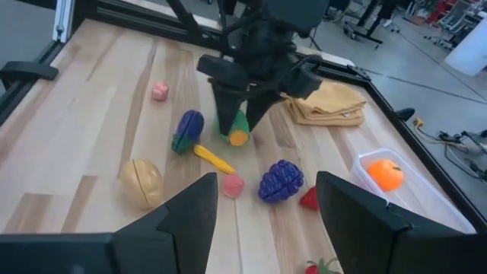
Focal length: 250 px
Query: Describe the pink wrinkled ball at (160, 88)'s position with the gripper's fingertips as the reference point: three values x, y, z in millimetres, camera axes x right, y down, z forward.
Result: (-144, -98, 284)
